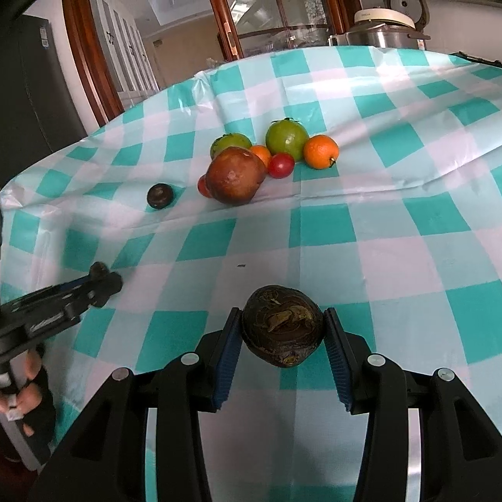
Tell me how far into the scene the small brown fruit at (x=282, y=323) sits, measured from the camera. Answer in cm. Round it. Approx. 10 cm
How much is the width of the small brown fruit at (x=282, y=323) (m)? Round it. Approx. 0.04 m
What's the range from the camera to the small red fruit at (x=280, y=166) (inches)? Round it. Approx. 11 in
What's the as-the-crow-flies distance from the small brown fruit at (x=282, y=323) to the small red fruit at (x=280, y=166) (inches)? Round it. Approx. 9 in
